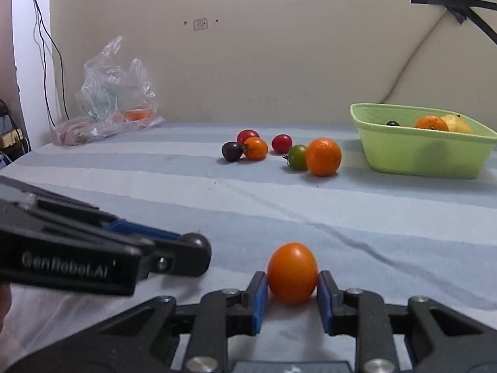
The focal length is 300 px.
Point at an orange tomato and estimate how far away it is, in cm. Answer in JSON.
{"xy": [292, 273], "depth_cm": 13.8}
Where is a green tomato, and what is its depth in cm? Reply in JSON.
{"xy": [297, 156], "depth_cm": 30.8}
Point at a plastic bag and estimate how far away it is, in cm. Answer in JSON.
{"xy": [112, 90], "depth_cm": 55.2}
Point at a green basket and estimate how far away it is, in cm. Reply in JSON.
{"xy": [422, 150], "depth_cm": 27.6}
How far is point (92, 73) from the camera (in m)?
0.518
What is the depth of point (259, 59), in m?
0.523
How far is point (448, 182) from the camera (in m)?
0.279
